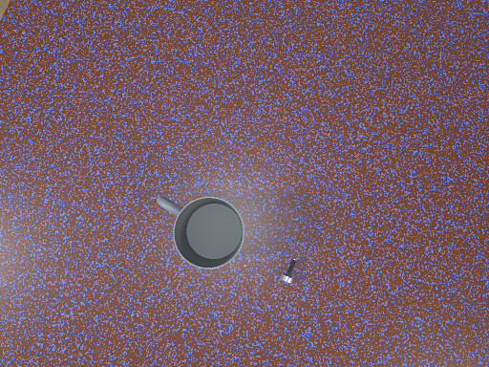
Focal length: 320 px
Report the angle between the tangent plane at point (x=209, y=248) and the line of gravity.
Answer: approximately 90 deg
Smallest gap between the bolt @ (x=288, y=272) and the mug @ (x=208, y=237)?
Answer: approximately 6.1 centimetres
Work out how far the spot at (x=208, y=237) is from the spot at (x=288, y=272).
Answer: approximately 10.7 centimetres
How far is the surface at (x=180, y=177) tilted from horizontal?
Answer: approximately 0 deg
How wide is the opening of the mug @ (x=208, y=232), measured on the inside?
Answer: approximately 7.3 centimetres
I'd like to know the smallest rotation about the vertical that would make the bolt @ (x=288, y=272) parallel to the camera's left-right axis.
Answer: approximately 66 deg
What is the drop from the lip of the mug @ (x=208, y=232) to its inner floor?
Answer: approximately 6.1 centimetres
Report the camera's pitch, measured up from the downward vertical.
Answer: approximately 7 deg
